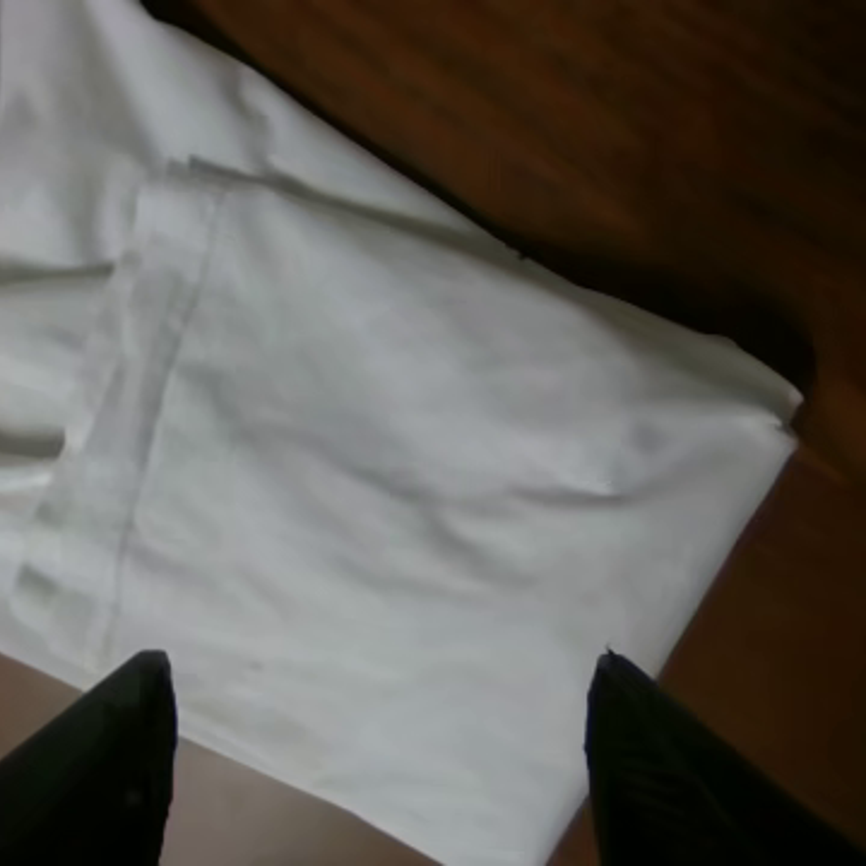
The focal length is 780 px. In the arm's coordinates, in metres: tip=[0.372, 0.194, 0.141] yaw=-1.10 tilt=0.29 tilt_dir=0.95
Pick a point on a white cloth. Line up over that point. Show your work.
White cloth: pixel (398, 491)
Where the gripper would land: (451, 460)
Gap right in the image ≈ -0.017 m
Gap up in the image ≈ -0.011 m
Image right, in the arm's axes = (cos(yaw), sin(yaw)) = (cos(-1.10), sin(-1.10)) = (0.454, -0.891)
Image up, in the arm's axes = (-sin(yaw), cos(yaw)) = (0.891, 0.454)
Move = gap right · image right + gap up · image up = -0.017 · (0.454, -0.891) + (-0.011) · (0.891, 0.454) = (-0.018, 0.010) m
Goal = tip + move = (0.372, 0.194) + (-0.018, 0.010) = (0.354, 0.204) m
Distance to move = √((-0.018)² + 0.010²) = 0.021 m
Lined up to begin with (within 0.02 m)? 0.021 ≥ 0.02, so no
